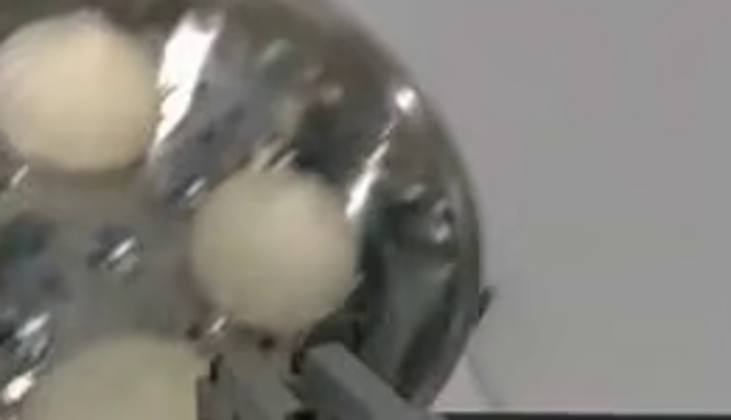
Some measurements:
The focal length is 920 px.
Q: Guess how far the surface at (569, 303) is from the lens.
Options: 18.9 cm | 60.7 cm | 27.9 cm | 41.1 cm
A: 60.7 cm
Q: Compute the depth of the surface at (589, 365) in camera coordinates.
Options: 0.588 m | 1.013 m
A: 0.588 m
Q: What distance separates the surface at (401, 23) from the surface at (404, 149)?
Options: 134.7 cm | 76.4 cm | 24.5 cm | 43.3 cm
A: 43.3 cm
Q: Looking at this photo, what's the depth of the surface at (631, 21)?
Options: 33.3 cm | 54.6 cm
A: 54.6 cm
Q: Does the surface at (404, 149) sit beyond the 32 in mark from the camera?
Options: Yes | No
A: No
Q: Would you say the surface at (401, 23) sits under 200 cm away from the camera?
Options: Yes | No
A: Yes
